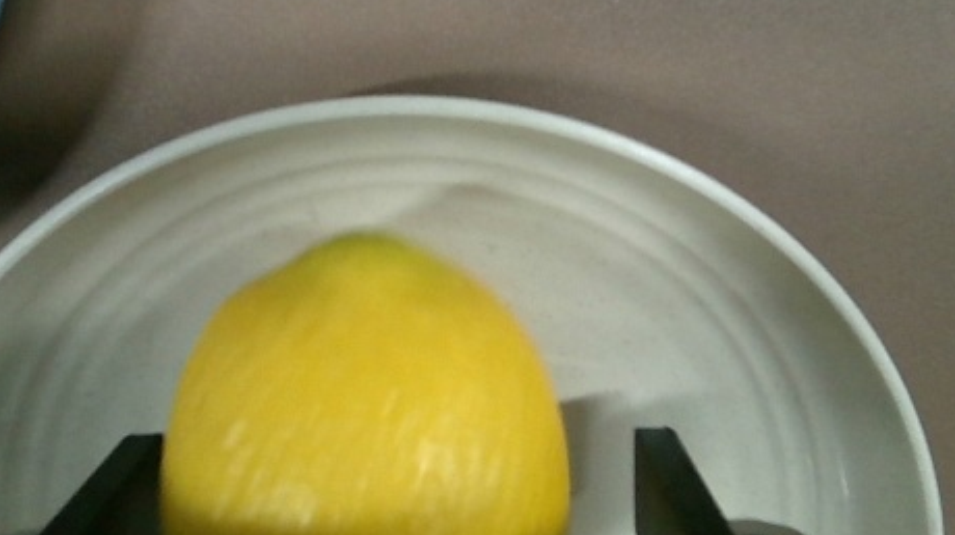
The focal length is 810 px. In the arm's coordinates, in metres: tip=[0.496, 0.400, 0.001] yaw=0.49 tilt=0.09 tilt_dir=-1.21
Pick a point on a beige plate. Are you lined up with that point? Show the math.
Beige plate: at (742, 270)
Where the gripper would land: (404, 442)
Gap right in the image ≈ 0.070 m
Gap up in the image ≈ 0.034 m
Image right, in the arm's axes = (cos(yaw), sin(yaw)) = (cos(0.49), sin(0.49)) = (0.882, 0.471)
Image up, in the arm's axes = (-sin(yaw), cos(yaw)) = (-0.471, 0.882)
Move = gap right · image right + gap up · image up = 0.070 · (0.882, 0.471) + 0.034 · (-0.471, 0.882) = (0.046, 0.063) m
Goal = tip + move = (0.496, 0.400) + (0.046, 0.063) = (0.542, 0.463) m
Length of the move = √(0.046² + 0.063²) = 0.078 m
Lined up (within 0.02 m)? 0.078 ≥ 0.02, so no
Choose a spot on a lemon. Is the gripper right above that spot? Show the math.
Lemon: at (366, 451)
Where the gripper would land: (404, 442)
Gap right in the image ≈ -0.003 m
Gap up in the image ≈ 0.018 m
Image right, in the arm's axes = (cos(yaw), sin(yaw)) = (cos(0.49), sin(0.49)) = (0.882, 0.471)
Image up, in the arm's axes = (-sin(yaw), cos(yaw)) = (-0.471, 0.882)
Move = gap right · image right + gap up · image up = -0.003 · (0.882, 0.471) + 0.018 · (-0.471, 0.882) = (-0.011, 0.014) m
Goal = tip + move = (0.496, 0.400) + (-0.011, 0.014) = (0.485, 0.414) m
Length of the move = √((-0.011)² + 0.014²) = 0.018 m
Lined up (within 0.02 m)? 0.018 < 0.02, so yes
